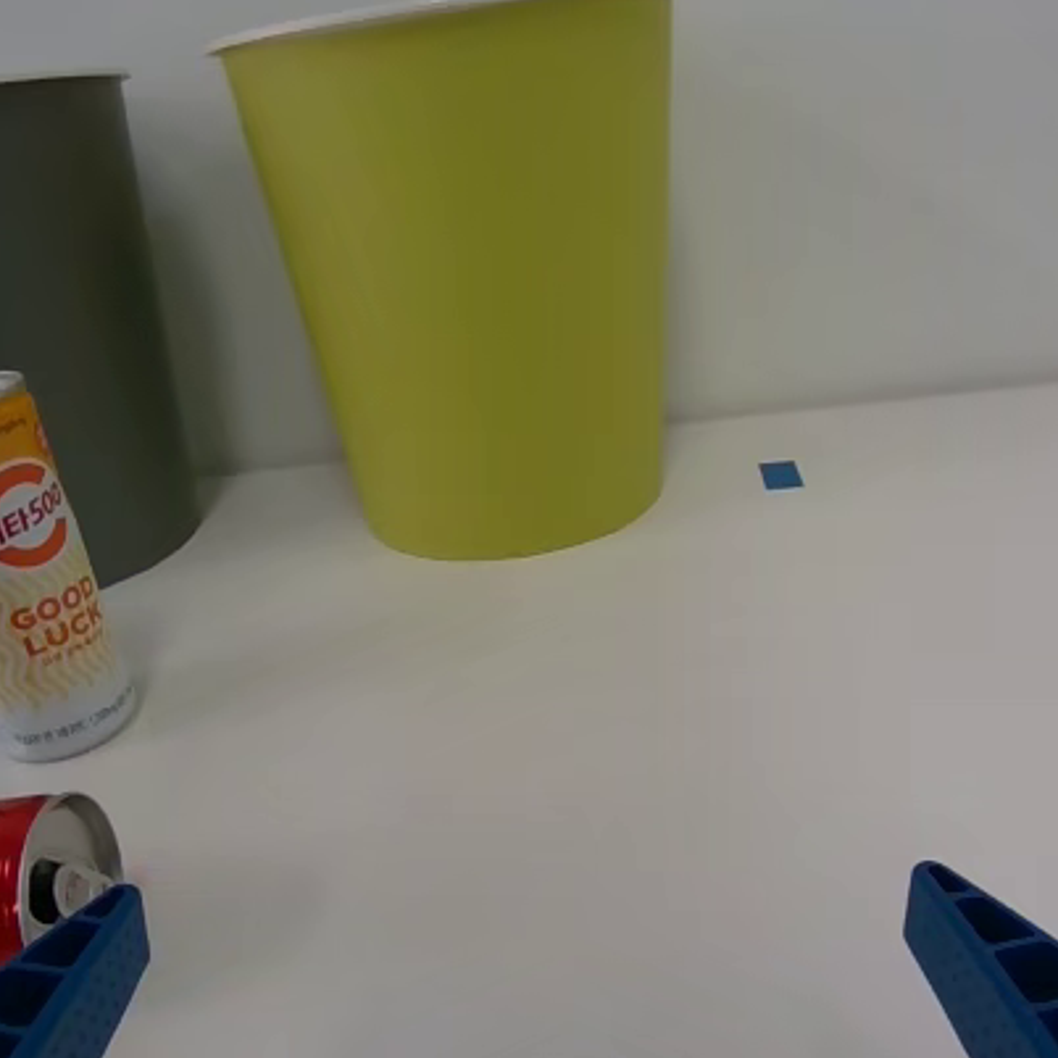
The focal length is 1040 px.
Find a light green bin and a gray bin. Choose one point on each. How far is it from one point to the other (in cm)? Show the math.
Light green bin: pixel (477, 253), depth ≈ 42.1 cm
Gray bin: pixel (30, 225), depth ≈ 44.8 cm
Difference across the image ≈ 19.8 cm
Depth difference = 44.8 − 42.1 = 2.7 cm
Straight-line distance = √(difference across the image² + depth difference²) = √(19.8² + 2.7²) = 20.0 cm
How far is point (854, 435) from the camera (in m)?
0.580
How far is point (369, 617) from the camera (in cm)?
45.7
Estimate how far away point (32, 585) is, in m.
0.352
